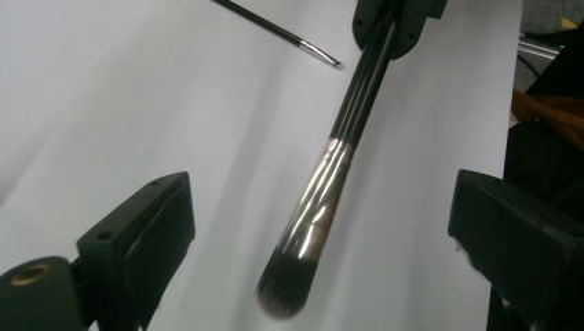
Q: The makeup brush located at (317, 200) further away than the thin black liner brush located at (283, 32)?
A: No
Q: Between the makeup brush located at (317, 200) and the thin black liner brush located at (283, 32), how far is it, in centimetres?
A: 16.9
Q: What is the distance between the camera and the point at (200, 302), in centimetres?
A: 16.3
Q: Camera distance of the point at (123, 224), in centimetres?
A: 6.4
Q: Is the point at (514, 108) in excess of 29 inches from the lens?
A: No
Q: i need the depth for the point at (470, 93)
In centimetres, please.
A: 22.3
